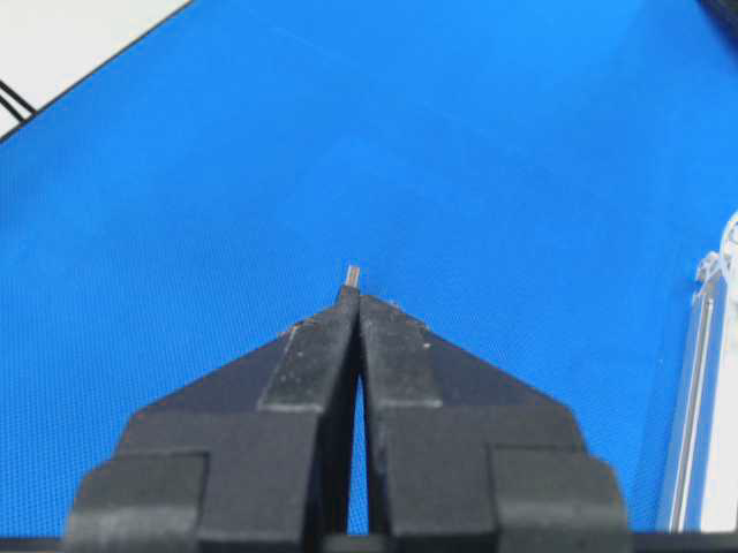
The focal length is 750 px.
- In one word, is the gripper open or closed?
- Closed
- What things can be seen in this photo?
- Dark gripper fingers, a blue surface, a white and clear object
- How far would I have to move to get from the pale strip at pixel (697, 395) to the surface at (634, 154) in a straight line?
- 0.156 metres
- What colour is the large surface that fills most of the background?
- Bright blue
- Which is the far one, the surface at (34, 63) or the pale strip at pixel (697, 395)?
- the surface at (34, 63)
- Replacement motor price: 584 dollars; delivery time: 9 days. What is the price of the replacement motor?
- The replacement motor costs 584 dollars.
